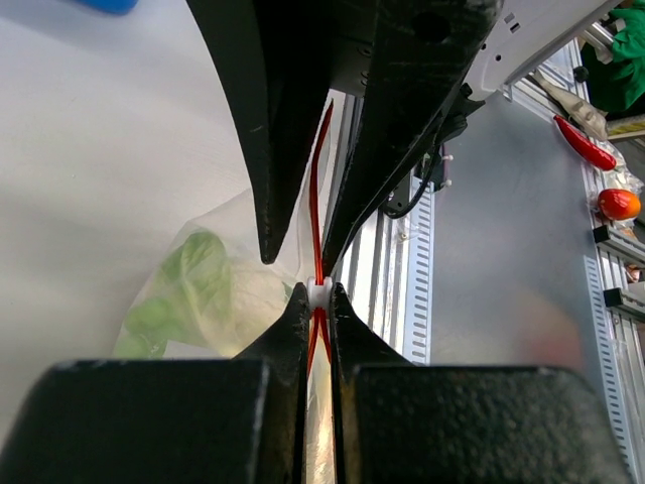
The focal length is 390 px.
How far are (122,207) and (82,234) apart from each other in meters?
0.041

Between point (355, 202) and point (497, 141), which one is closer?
point (355, 202)

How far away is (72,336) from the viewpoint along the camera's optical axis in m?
0.301

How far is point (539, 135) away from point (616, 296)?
321 millimetres

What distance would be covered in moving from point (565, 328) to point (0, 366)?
0.672 meters

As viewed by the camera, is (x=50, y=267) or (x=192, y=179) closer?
(x=50, y=267)

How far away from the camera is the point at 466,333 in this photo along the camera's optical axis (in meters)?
0.491

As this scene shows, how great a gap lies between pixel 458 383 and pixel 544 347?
0.612 meters

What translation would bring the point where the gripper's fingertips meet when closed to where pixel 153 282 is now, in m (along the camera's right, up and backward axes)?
(-0.147, -0.015, -0.189)

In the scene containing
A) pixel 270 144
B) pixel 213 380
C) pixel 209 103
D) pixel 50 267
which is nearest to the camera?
pixel 213 380

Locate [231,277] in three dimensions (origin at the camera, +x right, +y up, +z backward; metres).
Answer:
(-0.086, -0.030, -0.357)

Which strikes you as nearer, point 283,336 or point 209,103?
point 283,336

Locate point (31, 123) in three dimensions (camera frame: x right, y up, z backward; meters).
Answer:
(-0.257, 0.106, -0.340)

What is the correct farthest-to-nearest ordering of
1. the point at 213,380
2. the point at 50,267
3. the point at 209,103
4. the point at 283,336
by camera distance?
the point at 209,103 > the point at 50,267 > the point at 283,336 > the point at 213,380

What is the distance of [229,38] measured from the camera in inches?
3.85

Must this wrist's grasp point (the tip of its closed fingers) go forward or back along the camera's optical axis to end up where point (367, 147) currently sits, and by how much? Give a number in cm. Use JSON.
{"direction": "back", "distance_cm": 3.5}

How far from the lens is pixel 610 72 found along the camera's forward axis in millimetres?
1138

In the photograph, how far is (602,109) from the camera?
4.146 feet

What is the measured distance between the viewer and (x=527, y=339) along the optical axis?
54.1 cm

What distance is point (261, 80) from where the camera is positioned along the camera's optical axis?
10.8 centimetres

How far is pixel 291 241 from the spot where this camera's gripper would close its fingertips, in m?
0.278

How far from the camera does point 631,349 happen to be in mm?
652

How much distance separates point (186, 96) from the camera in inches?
16.59

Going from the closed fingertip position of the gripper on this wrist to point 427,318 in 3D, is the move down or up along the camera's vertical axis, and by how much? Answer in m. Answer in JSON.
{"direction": "down", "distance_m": 0.070}

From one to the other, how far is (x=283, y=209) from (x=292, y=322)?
6.3 centimetres

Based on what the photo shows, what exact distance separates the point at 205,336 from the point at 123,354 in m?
0.064

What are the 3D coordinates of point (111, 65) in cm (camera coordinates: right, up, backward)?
(-21.7, 18.2, -39.3)
